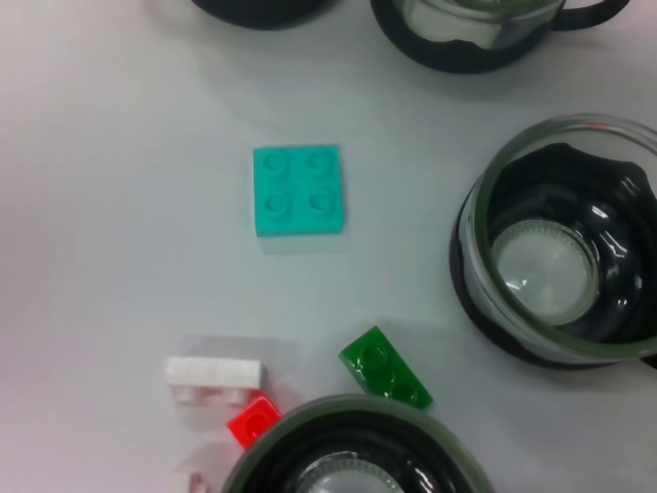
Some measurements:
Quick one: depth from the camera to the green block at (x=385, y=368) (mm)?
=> 210
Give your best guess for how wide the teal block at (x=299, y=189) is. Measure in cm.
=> 3.2
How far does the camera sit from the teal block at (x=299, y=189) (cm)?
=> 22.8
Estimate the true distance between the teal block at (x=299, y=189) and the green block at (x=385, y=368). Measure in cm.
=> 7.1
